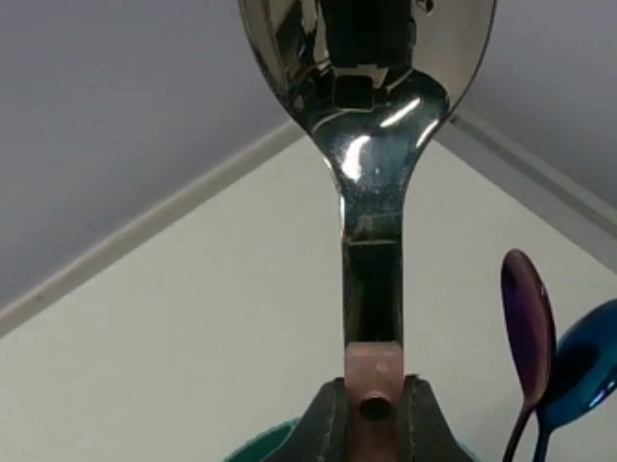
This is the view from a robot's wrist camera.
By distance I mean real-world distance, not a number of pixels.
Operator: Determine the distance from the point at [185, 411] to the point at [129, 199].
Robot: approx 0.200 m
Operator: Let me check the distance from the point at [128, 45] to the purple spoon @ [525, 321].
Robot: approx 0.370 m
